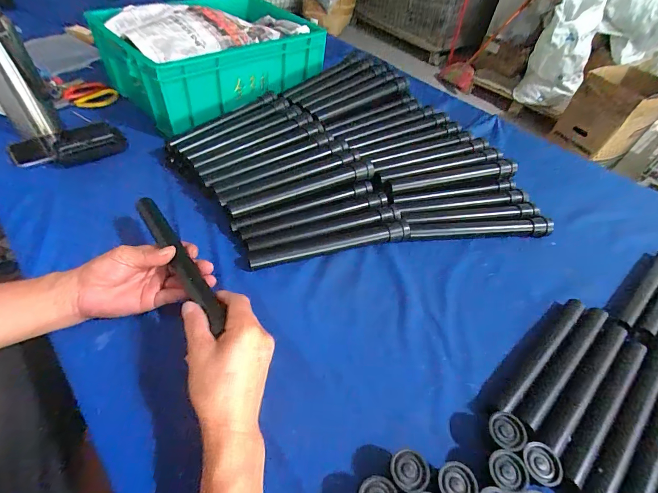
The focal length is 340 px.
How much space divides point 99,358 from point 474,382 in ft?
1.427

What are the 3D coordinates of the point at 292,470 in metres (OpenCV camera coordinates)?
(-0.036, 0.219, 0.332)

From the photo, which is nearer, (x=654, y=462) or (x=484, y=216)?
(x=654, y=462)

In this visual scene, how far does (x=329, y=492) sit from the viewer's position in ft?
1.053

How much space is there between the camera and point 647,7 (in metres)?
1.909

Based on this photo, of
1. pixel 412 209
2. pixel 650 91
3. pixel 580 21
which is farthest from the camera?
pixel 580 21

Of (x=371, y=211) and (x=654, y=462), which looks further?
(x=371, y=211)

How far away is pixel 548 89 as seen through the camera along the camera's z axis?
83.48 inches

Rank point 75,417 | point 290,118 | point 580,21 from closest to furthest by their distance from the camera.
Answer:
point 75,417
point 290,118
point 580,21

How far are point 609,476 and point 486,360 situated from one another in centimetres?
14.5

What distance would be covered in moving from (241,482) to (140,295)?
24.4 cm

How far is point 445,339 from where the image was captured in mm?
445

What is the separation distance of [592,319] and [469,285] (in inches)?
6.13

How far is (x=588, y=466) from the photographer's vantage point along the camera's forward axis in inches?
13.16

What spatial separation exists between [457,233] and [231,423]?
1.415 ft

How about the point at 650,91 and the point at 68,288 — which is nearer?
the point at 68,288

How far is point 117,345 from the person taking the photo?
15.65 inches

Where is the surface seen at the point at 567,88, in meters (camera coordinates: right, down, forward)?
(1.458, -0.965, 2.072)

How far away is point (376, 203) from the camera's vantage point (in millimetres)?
561

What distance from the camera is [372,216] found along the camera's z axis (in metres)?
0.543

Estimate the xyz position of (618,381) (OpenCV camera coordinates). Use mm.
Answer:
(338, 158, 396)

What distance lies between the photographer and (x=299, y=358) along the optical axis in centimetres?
40.8

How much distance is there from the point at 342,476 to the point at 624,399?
0.329 metres
